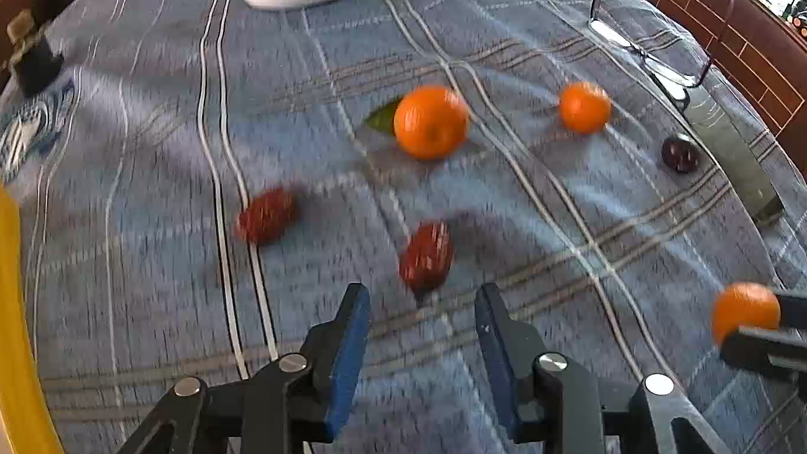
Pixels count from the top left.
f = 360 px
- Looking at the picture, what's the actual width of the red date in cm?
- 2.0 centimeters.
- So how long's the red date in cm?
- 3.1 centimeters.
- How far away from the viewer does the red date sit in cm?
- 14.2 centimeters.
